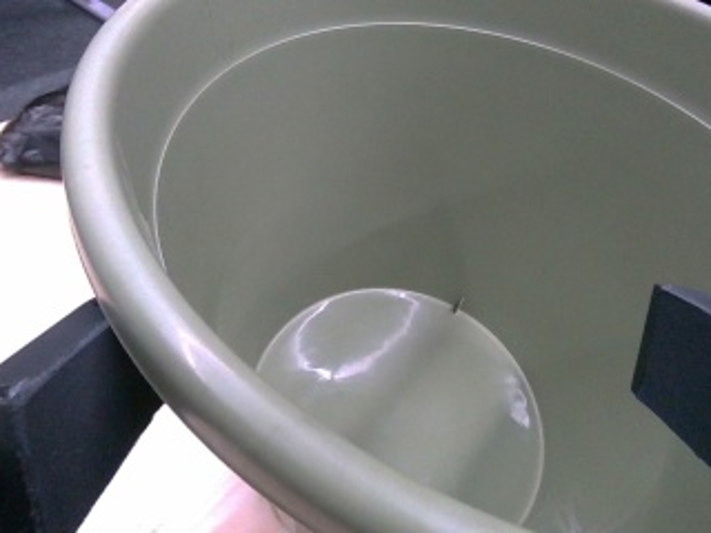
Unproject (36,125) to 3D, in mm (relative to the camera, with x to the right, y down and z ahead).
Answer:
(-234, -103, 352)

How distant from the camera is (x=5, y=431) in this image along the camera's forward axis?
5.4 centimetres

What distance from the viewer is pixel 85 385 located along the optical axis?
0.07 m

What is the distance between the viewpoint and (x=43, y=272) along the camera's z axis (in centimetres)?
30.0

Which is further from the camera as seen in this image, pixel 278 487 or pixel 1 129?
pixel 1 129

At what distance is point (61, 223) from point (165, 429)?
0.564 ft

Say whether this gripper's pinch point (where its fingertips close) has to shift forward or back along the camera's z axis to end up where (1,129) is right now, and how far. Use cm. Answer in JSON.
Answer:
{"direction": "forward", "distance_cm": 23.4}

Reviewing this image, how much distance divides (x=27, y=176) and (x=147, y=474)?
24.5 centimetres

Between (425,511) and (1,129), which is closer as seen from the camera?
(425,511)

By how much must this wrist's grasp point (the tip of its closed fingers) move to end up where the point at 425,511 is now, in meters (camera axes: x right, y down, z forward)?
(-0.003, 0.019, -0.061)

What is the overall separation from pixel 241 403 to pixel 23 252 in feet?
1.05

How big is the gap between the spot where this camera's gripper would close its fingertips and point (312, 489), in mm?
64

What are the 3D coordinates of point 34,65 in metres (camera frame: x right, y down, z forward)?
(-1.048, -0.657, 1.568)

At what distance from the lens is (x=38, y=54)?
5.270 ft

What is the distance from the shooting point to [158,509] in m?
0.23

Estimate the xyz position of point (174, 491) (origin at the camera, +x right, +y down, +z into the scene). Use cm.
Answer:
(-8.7, 10.8, 23.0)

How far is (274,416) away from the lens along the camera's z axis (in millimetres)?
57

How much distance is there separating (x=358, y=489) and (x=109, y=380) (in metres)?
0.04

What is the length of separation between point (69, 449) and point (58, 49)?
200.3 centimetres

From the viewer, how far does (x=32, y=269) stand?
300 mm

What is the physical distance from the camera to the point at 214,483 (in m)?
0.23

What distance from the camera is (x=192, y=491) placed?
231 millimetres
